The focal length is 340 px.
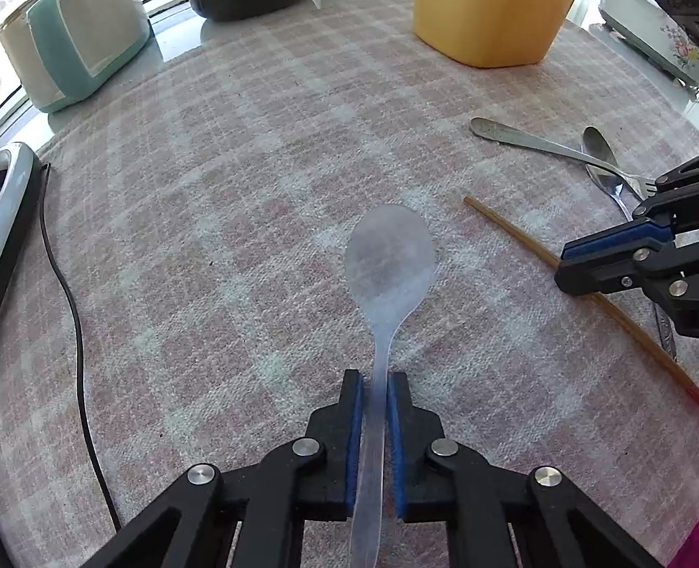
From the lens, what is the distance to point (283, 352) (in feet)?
0.431

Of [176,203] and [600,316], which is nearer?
[600,316]

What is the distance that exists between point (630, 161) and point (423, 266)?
8.28 inches

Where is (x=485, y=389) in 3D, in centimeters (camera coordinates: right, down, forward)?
(5.5, 4.3, 12.4)

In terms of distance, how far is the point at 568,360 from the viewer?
0.127 meters

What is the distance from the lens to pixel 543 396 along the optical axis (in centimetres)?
12.1

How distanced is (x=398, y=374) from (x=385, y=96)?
0.174 metres

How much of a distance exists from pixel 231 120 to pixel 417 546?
0.246 meters

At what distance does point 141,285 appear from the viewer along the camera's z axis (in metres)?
0.144

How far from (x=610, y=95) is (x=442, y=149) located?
24.3 centimetres

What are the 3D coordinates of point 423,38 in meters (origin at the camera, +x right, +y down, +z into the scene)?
(0.059, -0.211, 0.226)

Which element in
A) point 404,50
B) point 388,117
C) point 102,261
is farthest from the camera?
point 404,50

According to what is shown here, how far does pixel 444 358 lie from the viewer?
5.11 inches

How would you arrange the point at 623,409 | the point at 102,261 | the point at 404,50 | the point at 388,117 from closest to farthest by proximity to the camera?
the point at 623,409, the point at 102,261, the point at 388,117, the point at 404,50

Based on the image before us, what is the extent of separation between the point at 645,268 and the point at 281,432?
15.3 cm

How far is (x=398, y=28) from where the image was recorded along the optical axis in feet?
0.800

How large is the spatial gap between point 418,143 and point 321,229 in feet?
0.258

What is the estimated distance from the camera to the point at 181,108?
19.8 centimetres

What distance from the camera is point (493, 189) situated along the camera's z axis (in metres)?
0.164

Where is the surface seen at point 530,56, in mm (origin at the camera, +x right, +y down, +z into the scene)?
(154, -204, 215)

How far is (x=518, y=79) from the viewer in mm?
214

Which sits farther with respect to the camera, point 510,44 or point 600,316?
point 510,44

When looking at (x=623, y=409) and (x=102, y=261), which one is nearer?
(x=623, y=409)
